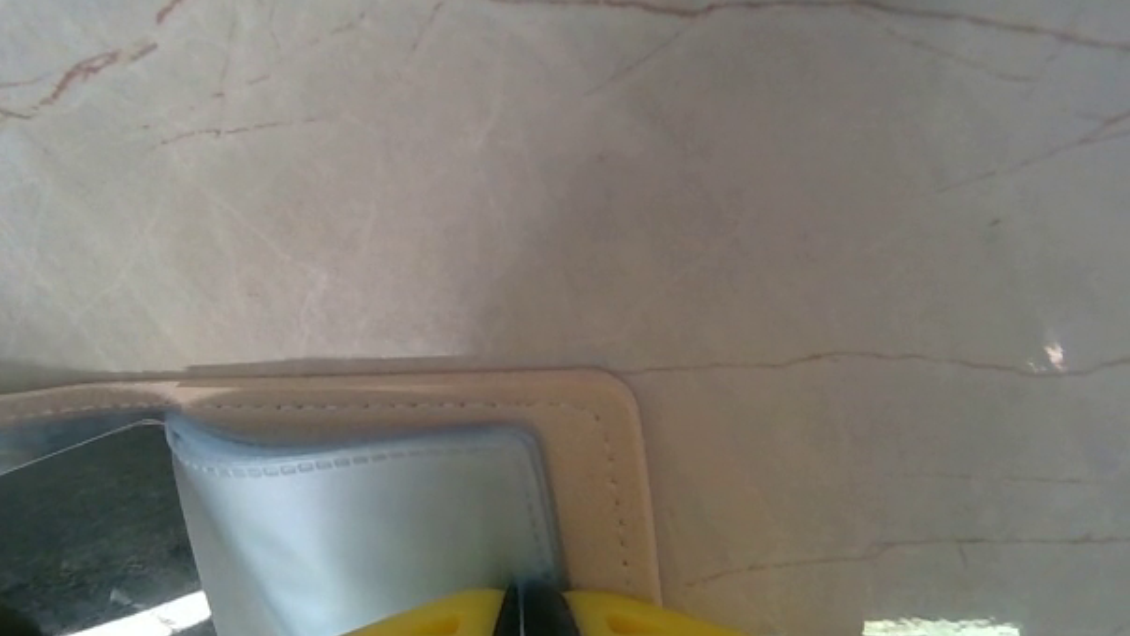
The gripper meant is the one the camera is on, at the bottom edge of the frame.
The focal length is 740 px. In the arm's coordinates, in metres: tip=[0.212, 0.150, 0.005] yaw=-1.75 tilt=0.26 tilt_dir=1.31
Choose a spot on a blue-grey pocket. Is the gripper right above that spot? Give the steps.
Blue-grey pocket: at (363, 528)
Spot straight below the gripper: (534, 620)
Gap right in the picture ≈ -0.021 m
Gap up in the picture ≈ 0.011 m
Picture right, in the arm's axes = (cos(yaw), sin(yaw)) = (cos(-1.75), sin(-1.75)) = (-0.178, -0.984)
Picture up, in the arm's axes = (-sin(yaw), cos(yaw)) = (0.984, -0.178)
Move = gap right × picture right + gap up × picture up = -0.021 × (-0.178, -0.984) + 0.011 × (0.984, -0.178) = (0.015, 0.019) m
Goal = tip + move = (0.212, 0.150) + (0.015, 0.019) = (0.227, 0.169) m
Distance to move = √(0.015² + 0.019²) = 0.024 m
Lined up (within 0.02 m)? 0.024 ≥ 0.02, so no
